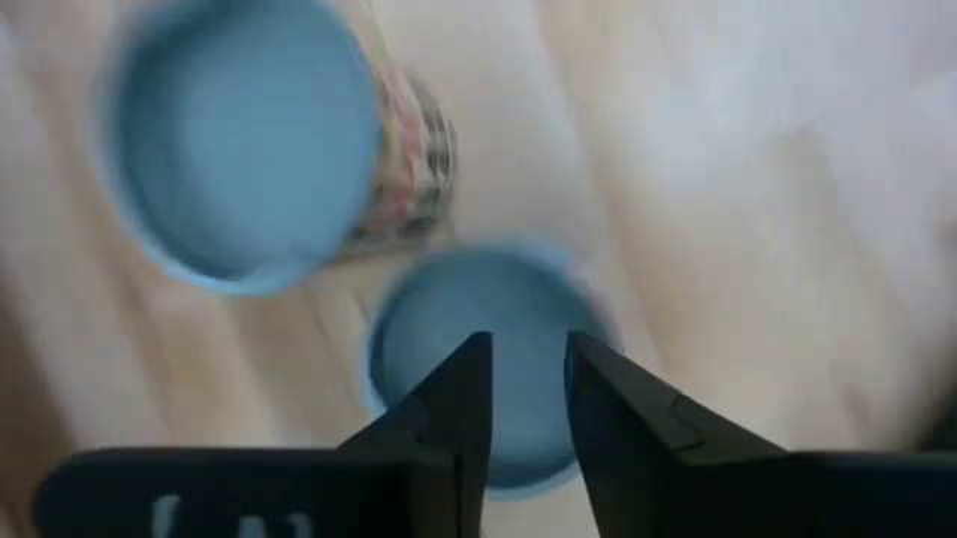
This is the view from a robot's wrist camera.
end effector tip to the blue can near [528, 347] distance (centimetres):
4
